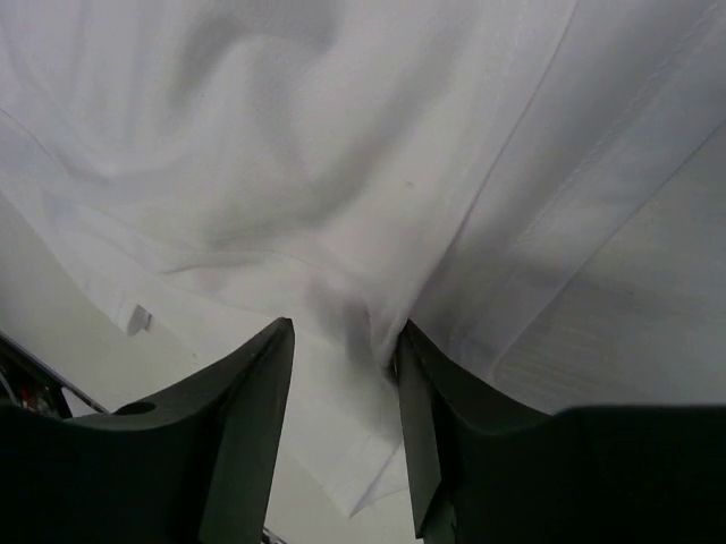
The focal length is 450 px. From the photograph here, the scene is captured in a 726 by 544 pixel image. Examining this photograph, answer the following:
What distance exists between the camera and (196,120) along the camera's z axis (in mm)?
150

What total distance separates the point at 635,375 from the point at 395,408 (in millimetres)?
86

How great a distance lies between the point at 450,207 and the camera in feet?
0.41

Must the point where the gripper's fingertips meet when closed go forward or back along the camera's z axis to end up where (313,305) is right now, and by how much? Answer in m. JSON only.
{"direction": "forward", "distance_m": 0.019}

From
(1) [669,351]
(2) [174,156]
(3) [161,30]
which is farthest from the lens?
(2) [174,156]

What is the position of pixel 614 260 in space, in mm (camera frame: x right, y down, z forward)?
(63, -5, 111)

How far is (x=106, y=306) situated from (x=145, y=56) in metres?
0.17

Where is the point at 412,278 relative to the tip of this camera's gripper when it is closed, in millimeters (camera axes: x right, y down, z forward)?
(22, -17, -10)

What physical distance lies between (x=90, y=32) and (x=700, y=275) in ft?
0.68

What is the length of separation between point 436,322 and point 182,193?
10.4 centimetres

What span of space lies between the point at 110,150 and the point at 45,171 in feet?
0.19

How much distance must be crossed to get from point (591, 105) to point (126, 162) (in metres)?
0.17

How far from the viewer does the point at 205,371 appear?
96mm

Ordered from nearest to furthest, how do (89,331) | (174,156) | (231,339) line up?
(174,156), (231,339), (89,331)

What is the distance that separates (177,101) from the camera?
0.490 feet

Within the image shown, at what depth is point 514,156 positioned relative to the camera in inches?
4.39

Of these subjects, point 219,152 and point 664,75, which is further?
point 219,152

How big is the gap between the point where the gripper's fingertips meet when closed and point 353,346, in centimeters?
2.3

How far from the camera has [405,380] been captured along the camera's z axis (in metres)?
0.11

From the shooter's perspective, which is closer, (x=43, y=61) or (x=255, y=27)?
(x=255, y=27)

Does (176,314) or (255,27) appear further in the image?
(176,314)

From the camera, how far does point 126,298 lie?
9.78 inches

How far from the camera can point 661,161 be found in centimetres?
9.8

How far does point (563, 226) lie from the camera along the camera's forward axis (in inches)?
4.46

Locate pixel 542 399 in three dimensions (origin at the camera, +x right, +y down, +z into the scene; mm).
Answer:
(57, 38, 141)

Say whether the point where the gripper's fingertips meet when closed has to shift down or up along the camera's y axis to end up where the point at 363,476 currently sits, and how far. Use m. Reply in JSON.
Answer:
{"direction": "down", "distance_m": 0.075}

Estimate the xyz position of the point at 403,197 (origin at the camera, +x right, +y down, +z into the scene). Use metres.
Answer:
(0.012, -0.024, 0.132)
